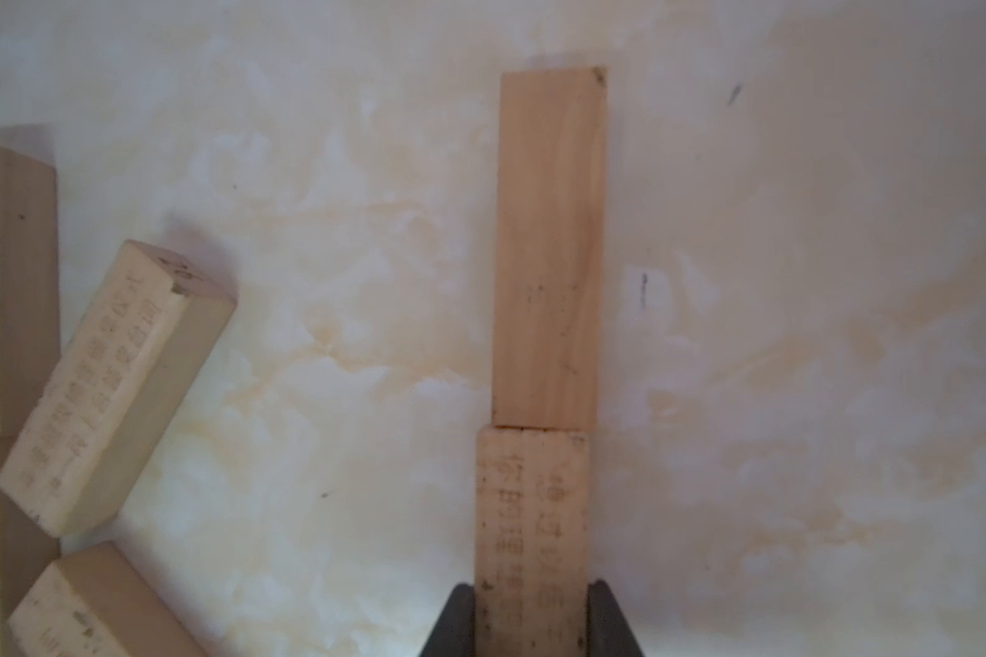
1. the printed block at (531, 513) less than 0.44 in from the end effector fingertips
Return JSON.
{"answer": false}
